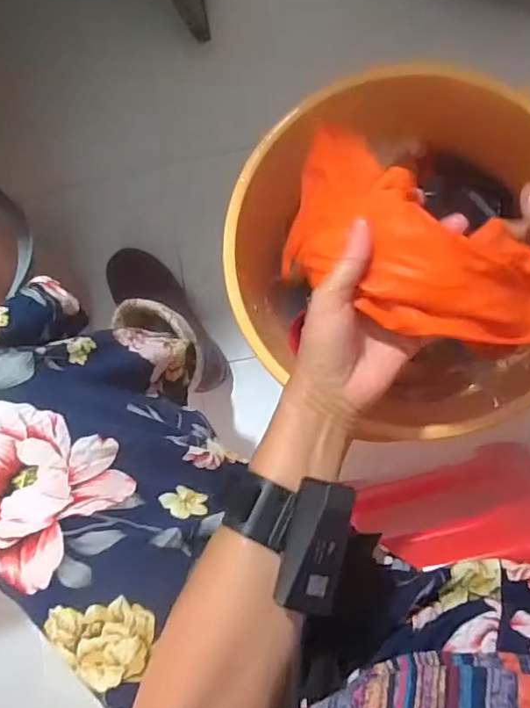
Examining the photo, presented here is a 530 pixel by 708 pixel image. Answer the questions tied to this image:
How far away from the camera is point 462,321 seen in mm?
348

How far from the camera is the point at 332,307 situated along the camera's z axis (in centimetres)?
35.0

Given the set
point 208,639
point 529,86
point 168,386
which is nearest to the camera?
point 208,639

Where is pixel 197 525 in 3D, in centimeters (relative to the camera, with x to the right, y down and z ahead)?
(-4.3, 11.2, 37.2)

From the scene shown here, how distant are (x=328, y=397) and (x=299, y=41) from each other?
654 mm

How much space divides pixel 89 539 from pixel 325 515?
14.3 centimetres

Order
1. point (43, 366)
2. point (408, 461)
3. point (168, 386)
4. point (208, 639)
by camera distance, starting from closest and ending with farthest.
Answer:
point (208, 639) < point (43, 366) < point (168, 386) < point (408, 461)

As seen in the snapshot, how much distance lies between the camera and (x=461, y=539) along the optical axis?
1.725 feet

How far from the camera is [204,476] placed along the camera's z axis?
40.9 cm

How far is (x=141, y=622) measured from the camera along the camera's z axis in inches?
13.55

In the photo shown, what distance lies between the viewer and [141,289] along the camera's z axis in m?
0.787

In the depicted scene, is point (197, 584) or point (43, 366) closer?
point (197, 584)

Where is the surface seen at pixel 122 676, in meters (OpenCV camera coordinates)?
(-0.083, 0.190, 0.344)

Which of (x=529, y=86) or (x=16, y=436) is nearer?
(x=16, y=436)

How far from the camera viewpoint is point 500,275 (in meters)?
0.351

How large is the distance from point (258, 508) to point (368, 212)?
197 millimetres

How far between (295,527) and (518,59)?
0.892m

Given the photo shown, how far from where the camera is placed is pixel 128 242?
2.730 ft

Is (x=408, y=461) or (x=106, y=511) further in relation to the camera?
(x=408, y=461)

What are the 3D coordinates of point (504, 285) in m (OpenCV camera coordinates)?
(0.160, -0.046, 0.353)

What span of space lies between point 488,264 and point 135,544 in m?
0.283

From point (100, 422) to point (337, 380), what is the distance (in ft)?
0.531

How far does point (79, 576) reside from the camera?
0.338 m
